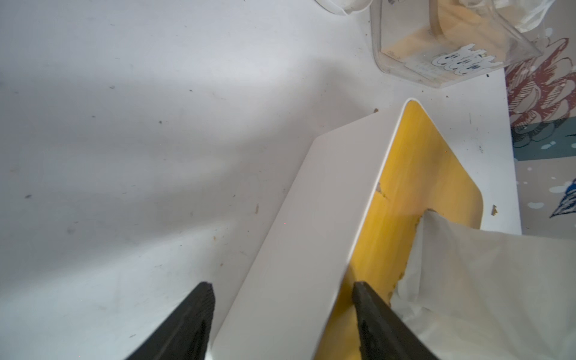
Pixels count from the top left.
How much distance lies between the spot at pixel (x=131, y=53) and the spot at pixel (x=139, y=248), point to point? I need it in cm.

They're about 12.3 centimeters apart.

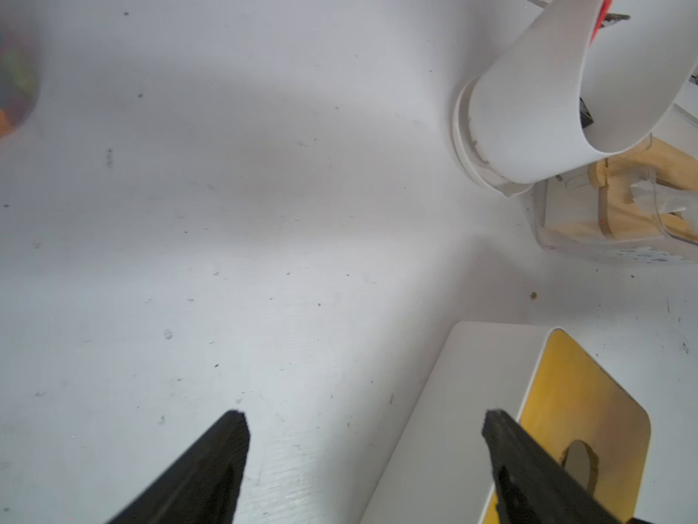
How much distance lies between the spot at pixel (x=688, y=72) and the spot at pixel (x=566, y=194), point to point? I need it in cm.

They're about 11.7 centimeters apart.

